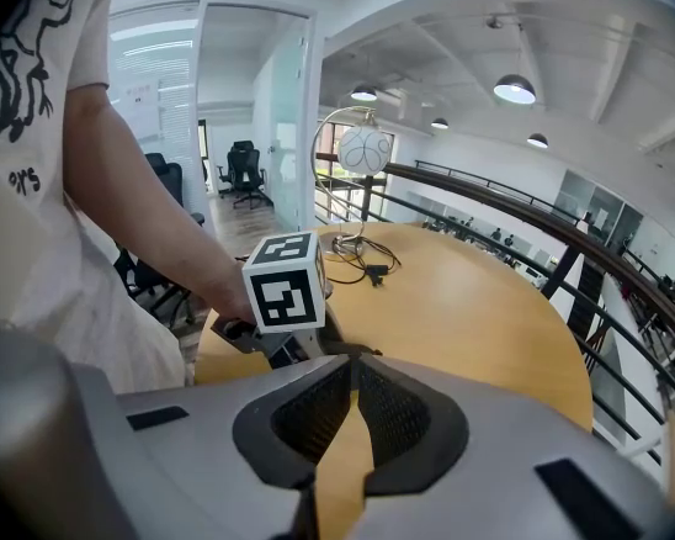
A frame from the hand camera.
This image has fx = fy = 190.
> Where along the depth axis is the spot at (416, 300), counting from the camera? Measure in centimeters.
Maybe 42cm.
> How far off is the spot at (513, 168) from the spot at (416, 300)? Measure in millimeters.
It's about 6036mm.
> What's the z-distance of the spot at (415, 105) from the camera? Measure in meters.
It's about 3.48m away.
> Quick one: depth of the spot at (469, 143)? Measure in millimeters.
It's roughly 3922mm from the lens.
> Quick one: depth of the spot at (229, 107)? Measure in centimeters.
260cm, roughly.
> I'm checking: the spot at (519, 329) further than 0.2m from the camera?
yep
